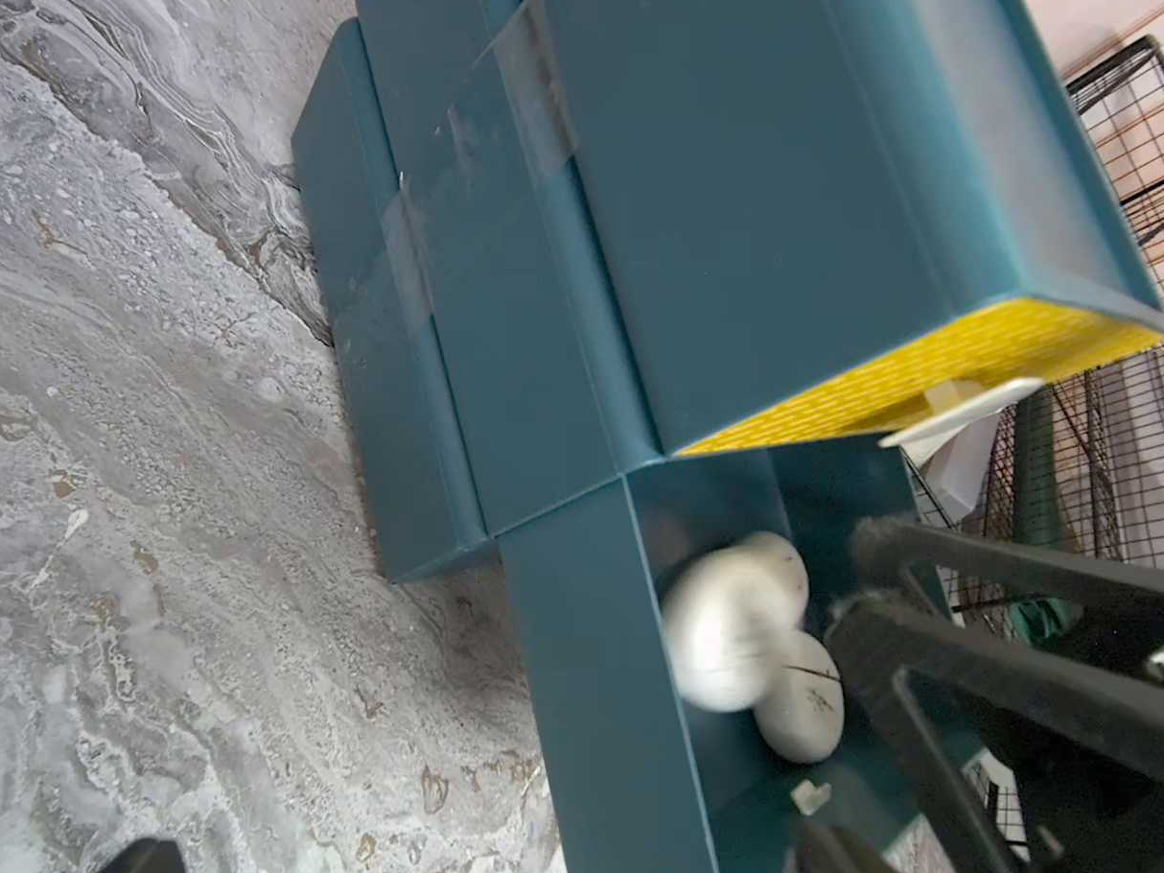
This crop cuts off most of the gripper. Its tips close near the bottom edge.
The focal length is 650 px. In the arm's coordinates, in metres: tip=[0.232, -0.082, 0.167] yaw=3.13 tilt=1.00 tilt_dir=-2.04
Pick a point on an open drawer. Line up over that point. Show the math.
Open drawer: pixel (601, 699)
Going straight down, the gripper lands at: (224, 810)
Gap right in the image ≈ 0.072 m
Gap up in the image ≈ 0.028 m
Image right, in the arm's axes = (cos(yaw), sin(yaw)) = (cos(3.13), sin(3.13)) = (-1.000, 0.012)
Image up, in the arm's axes = (-sin(yaw), cos(yaw)) = (-0.012, -1.000)
Move = gap right × image right + gap up × image up = 0.072 × (-1.000, 0.012) + 0.028 × (-0.012, -1.000) = (-0.072, -0.027) m
New position = tip + move = (0.232, -0.082) + (-0.072, -0.027) = (0.160, -0.109) m
Distance to move = √((-0.072)² + (-0.027)²) = 0.077 m
Lined up before the move (within 0.02 m)? 0.077 ≥ 0.02, so no
